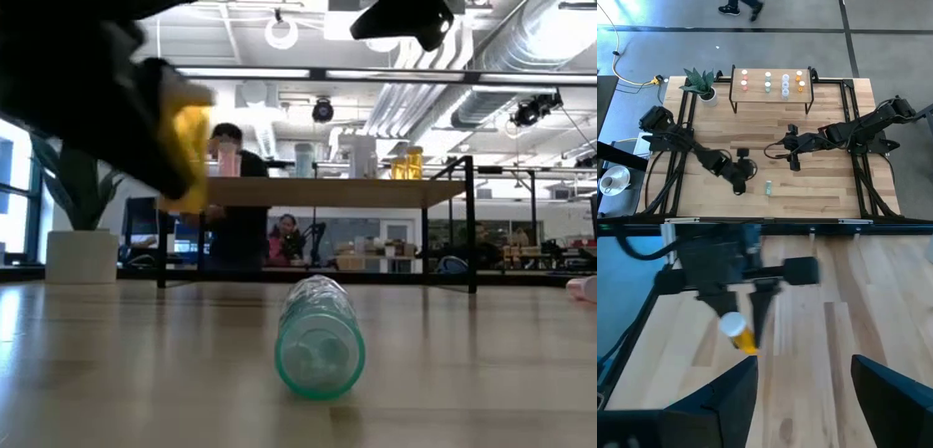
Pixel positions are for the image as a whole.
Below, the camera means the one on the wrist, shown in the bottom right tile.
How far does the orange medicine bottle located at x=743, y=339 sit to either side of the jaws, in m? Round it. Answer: Left: 0.06m
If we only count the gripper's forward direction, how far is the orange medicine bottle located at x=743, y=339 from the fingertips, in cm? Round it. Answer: Approx. 14cm
